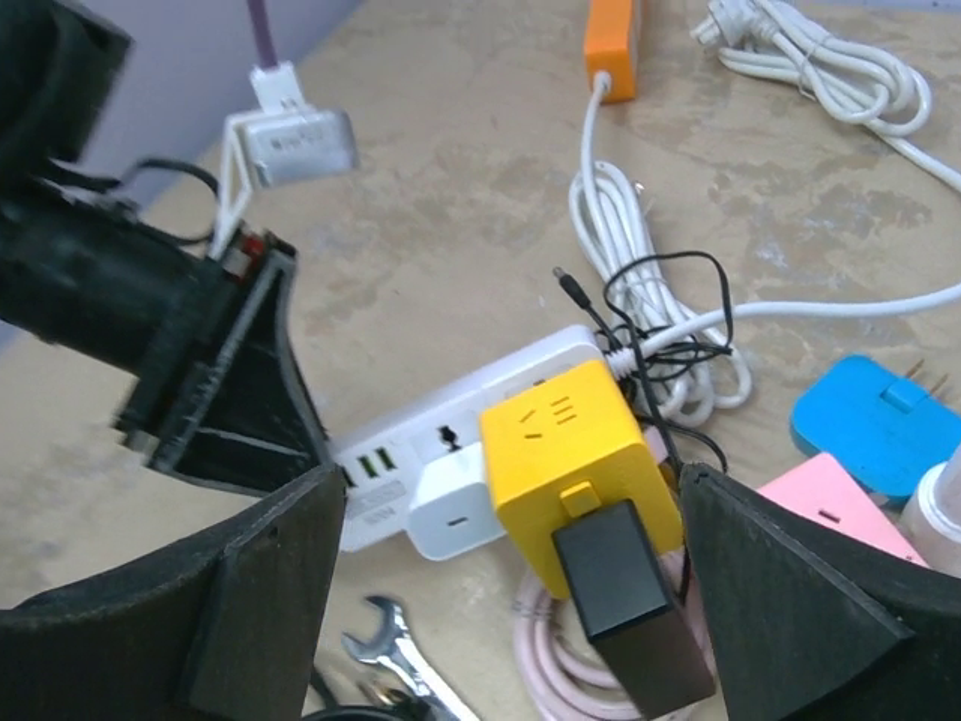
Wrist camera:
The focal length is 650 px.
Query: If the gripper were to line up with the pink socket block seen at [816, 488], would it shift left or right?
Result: Right, that's it.
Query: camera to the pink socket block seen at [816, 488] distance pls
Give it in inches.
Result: Estimated at 9.7 inches.
